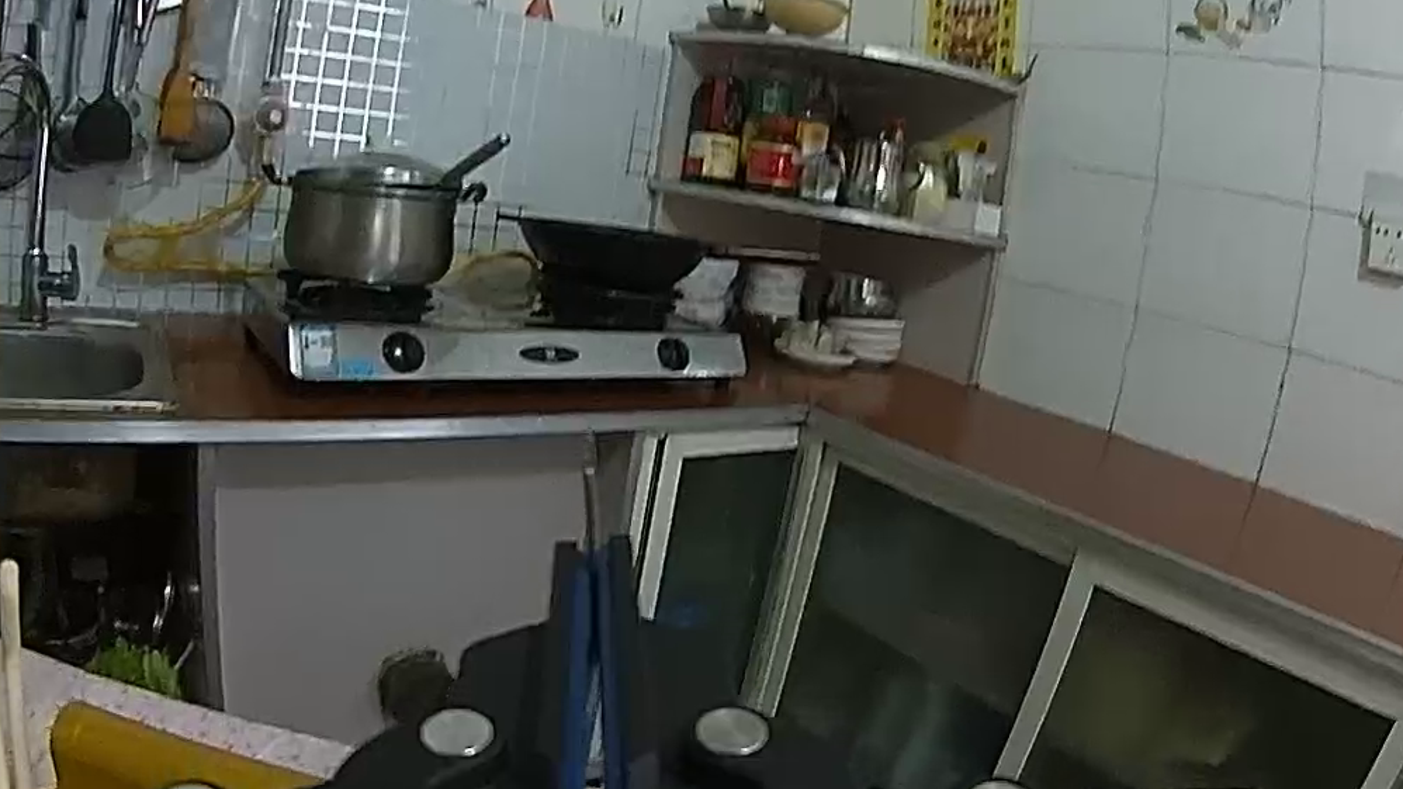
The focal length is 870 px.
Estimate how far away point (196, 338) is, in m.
1.248
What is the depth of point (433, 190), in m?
1.169
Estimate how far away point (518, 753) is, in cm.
8.1
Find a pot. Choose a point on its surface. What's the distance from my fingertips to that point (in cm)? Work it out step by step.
Where the fingertips would meet: at (593, 574), depth ~ 12.9 cm
Pot: at (376, 221), depth ~ 114.9 cm
Forward = object depth - fingertip depth = 114.9 - 12.9 = 102.0 cm
Right of the fingertips ~ -28.6 cm
Down from the fingertips ~ -19.1 cm
Total distance = sqrt(forward**2 + right**2 + down**2) = sqrt(102.0**2 + (-28.6)**2 + (-19.1)**2) = 107.6 cm
